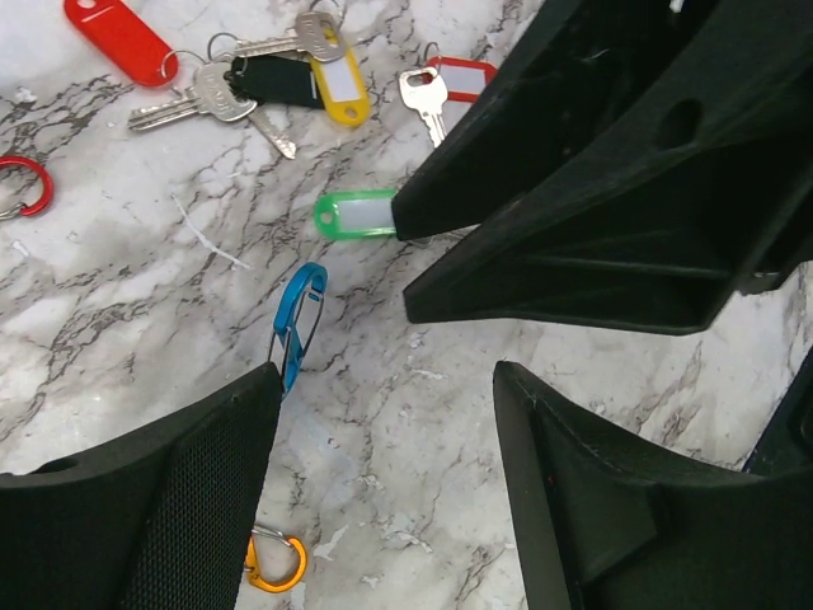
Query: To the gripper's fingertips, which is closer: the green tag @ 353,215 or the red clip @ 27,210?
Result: the green tag
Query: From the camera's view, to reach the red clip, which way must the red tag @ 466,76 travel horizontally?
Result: left
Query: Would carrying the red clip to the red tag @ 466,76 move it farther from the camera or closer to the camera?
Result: farther
